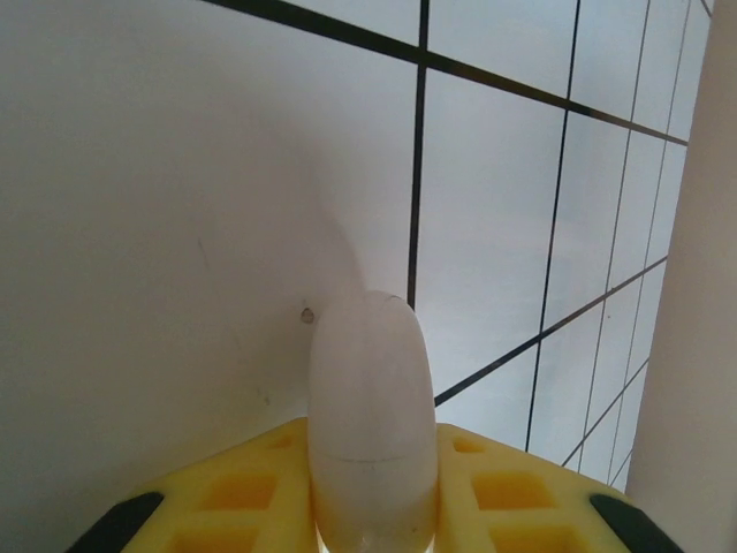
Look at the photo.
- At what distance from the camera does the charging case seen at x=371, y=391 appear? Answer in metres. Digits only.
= 0.068
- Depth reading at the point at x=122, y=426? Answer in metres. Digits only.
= 0.074
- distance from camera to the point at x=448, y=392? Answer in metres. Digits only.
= 0.152
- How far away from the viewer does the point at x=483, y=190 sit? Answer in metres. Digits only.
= 0.146
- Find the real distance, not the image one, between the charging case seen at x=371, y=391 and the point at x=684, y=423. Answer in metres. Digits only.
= 0.559
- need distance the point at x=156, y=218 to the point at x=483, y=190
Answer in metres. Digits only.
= 0.104
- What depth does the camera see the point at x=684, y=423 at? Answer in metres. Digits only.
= 0.487
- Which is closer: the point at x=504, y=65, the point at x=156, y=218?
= point at x=156, y=218
